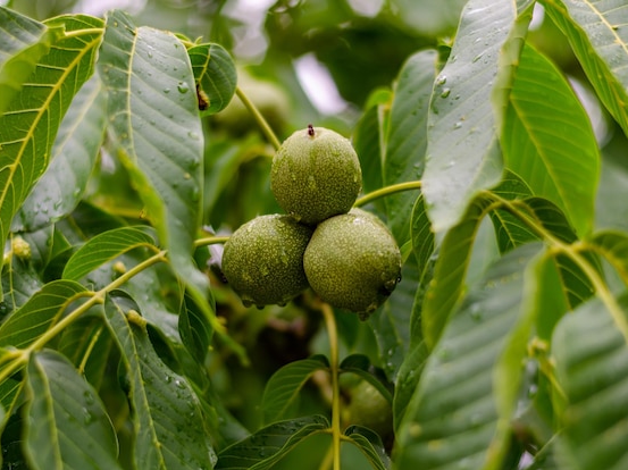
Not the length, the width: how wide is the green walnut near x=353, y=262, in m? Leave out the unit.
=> 0.043
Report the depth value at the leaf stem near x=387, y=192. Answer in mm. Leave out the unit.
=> 609
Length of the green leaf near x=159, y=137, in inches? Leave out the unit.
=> 5.5
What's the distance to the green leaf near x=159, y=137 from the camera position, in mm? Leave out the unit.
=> 481
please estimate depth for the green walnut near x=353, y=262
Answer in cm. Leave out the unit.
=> 55.1
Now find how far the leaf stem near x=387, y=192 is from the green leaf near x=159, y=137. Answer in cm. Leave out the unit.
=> 16.0
